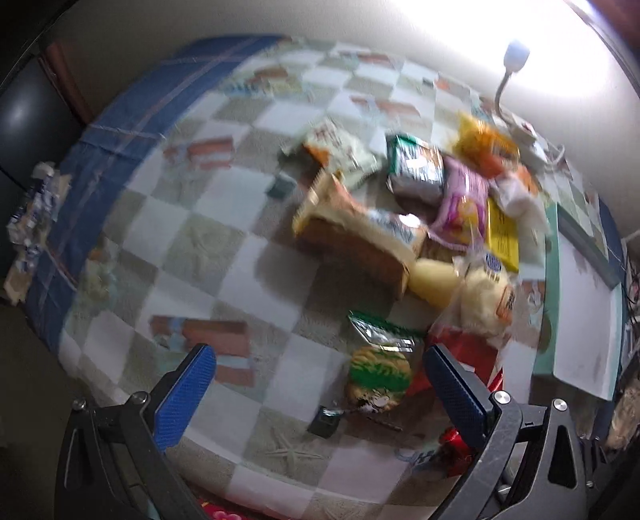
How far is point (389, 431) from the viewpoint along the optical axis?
0.524ft

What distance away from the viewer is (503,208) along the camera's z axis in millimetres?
179

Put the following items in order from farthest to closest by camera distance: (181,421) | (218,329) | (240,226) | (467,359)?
(240,226), (218,329), (467,359), (181,421)

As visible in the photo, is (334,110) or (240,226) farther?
(334,110)

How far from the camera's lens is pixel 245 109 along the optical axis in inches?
9.57

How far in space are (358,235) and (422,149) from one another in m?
0.13

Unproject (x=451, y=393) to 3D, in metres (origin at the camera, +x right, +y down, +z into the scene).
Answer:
(0.053, 0.047, 0.079)

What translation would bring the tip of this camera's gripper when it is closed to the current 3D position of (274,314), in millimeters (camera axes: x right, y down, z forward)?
(-34, -5, 52)

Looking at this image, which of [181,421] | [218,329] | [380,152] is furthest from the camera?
[380,152]

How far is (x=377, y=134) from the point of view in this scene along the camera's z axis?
0.24 meters

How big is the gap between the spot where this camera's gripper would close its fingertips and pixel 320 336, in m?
0.05

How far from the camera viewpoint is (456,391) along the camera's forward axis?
2.97 inches

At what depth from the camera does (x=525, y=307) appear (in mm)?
192

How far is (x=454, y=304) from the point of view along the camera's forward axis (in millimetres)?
152

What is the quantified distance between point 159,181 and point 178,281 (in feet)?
0.40

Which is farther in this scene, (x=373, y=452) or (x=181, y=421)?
(x=373, y=452)

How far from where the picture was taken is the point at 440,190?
19.7 cm

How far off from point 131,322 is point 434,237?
27.3 centimetres

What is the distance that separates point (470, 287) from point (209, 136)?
29.7 centimetres

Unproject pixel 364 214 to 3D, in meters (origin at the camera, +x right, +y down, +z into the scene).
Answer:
(0.031, -0.042, 0.165)

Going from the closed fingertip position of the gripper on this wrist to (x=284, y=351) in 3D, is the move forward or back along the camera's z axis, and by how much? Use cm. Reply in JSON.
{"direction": "forward", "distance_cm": 4.5}

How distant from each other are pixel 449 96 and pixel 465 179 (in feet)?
0.80

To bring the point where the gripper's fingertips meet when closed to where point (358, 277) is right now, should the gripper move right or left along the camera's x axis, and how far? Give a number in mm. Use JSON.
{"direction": "right", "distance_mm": 32}

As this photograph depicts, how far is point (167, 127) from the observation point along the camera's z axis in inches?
9.26

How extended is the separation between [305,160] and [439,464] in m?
0.31

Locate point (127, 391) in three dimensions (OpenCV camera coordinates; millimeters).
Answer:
(-174, 106, 154)

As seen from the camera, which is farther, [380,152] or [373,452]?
[380,152]
